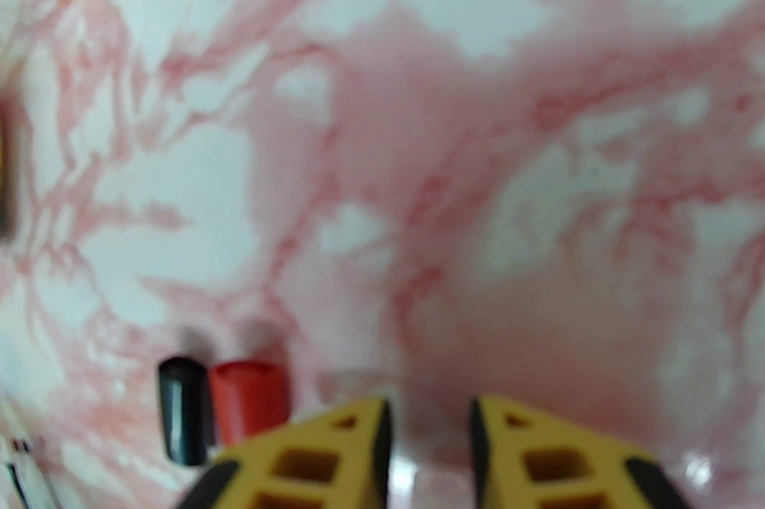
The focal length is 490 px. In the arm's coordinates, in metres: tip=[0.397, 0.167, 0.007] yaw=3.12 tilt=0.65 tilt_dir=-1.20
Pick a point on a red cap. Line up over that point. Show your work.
Red cap: pixel (250, 399)
Spot straight below the gripper: (451, 413)
Error right in the image ≈ -0.044 m
Error up in the image ≈ 0.001 m
Image right, in the arm's axes = (cos(yaw), sin(yaw)) = (cos(3.12), sin(3.12)) = (-1.000, 0.022)
Image up, in the arm's axes = (-sin(yaw), cos(yaw)) = (-0.022, -1.000)
Move = error right × image right + error up × image up = -0.044 × (-1.000, 0.022) + 0.001 × (-0.022, -1.000) = (0.044, -0.002) m
New position = tip + move = (0.397, 0.167) + (0.044, -0.002) = (0.441, 0.165) m
Length of the move = √(0.044² + (-0.002)²) = 0.044 m
Lined up to begin with (within 0.02 m)? 0.044 ≥ 0.02, so no
